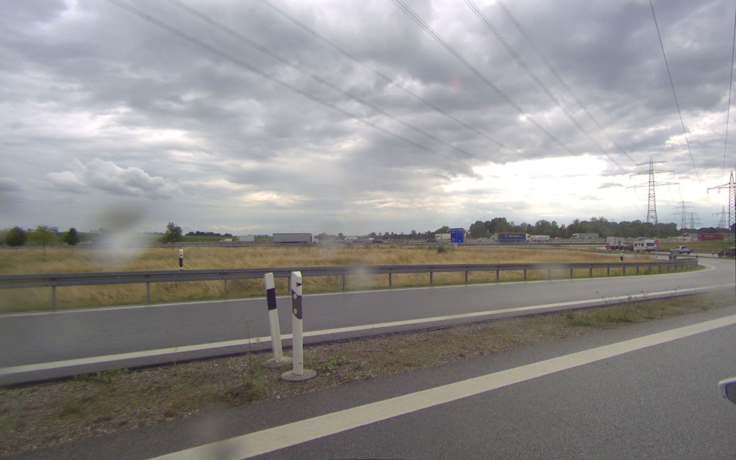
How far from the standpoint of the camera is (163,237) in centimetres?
7845

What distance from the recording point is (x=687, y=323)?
6498 millimetres

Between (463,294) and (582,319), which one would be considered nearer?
(582,319)

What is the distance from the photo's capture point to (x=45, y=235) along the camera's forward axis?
2578 inches

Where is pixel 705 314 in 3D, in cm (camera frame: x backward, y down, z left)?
(-707, 148, -627)

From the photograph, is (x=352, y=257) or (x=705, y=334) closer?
(x=705, y=334)

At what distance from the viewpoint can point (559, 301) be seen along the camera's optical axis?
30.6ft

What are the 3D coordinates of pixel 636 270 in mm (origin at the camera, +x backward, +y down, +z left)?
(-24172, 2300, -17052)

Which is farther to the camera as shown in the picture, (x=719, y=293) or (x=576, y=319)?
(x=719, y=293)

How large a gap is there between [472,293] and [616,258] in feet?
58.2

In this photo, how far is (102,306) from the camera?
8.71m

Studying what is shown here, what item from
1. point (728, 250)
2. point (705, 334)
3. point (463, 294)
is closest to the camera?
point (705, 334)

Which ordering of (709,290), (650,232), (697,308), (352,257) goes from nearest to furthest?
(697,308), (709,290), (352,257), (650,232)

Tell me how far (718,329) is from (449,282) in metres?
8.68

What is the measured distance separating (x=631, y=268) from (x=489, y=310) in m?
23.5

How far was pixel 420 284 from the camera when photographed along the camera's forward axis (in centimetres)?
1372

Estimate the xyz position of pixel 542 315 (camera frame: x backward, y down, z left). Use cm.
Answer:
(-773, 163, -351)

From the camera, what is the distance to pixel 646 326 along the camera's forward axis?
6.21 metres

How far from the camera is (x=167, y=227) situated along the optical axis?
78.7 m

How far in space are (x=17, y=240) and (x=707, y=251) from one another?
127466mm

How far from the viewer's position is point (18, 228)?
79709 mm

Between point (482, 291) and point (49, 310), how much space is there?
35.8 ft

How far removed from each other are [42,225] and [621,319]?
3371 inches
